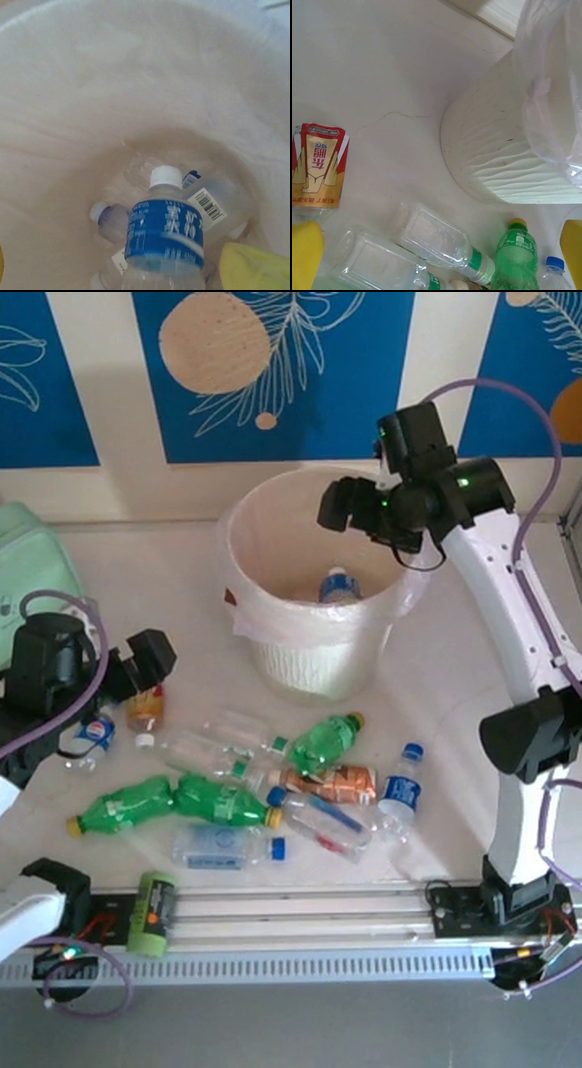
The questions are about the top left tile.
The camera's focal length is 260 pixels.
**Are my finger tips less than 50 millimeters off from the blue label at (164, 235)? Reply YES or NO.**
NO.

